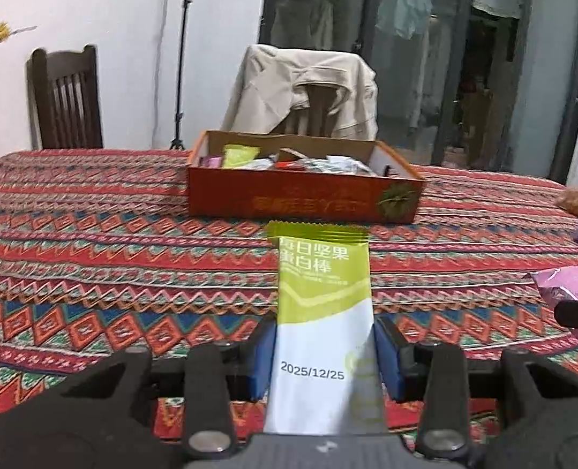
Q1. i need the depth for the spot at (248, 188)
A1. Approx. 49.6 centimetres.

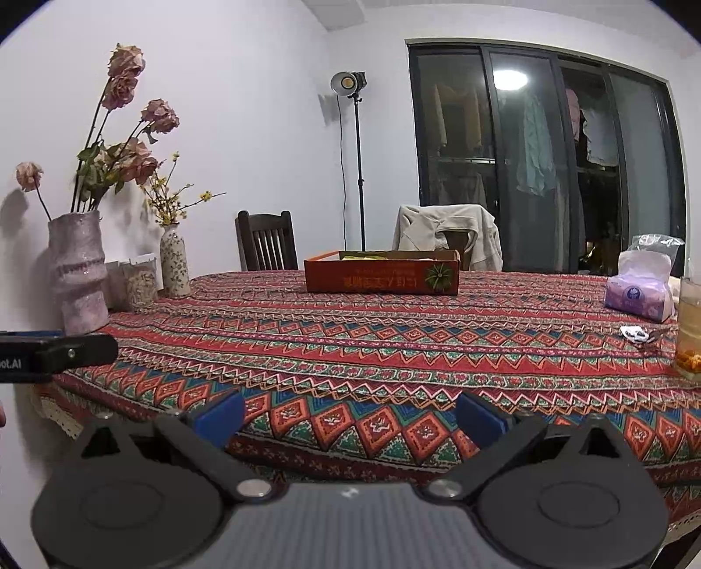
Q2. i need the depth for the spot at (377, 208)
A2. Approx. 202.7 centimetres.

